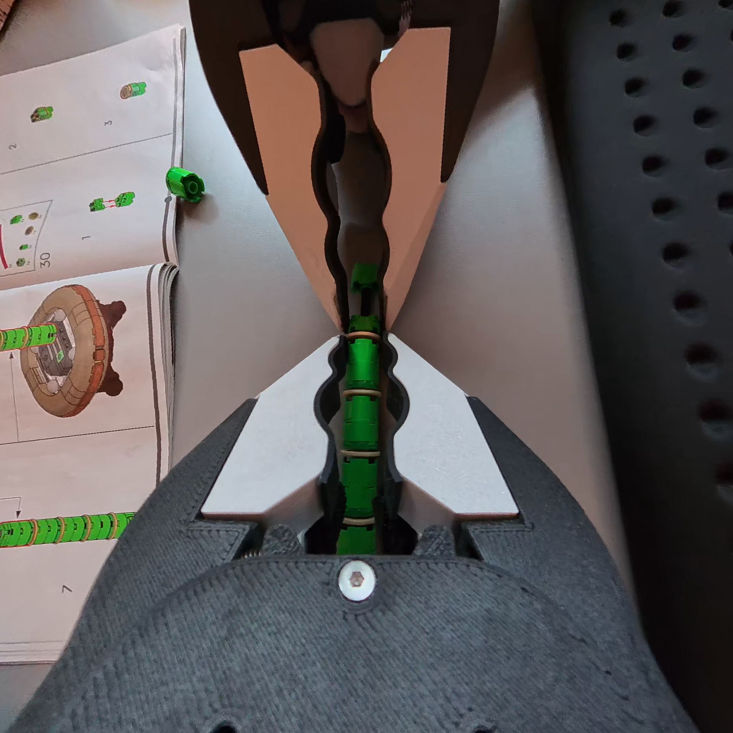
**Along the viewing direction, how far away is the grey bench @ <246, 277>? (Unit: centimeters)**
17.4 cm.

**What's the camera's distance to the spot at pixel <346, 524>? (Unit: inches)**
4.7 in.

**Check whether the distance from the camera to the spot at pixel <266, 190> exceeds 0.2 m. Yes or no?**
No.

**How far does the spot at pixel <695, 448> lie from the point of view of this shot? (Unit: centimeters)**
11.0 cm.

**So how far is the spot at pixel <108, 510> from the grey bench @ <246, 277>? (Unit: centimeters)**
13.8 cm.

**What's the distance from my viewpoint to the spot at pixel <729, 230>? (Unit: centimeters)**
12.3 cm.

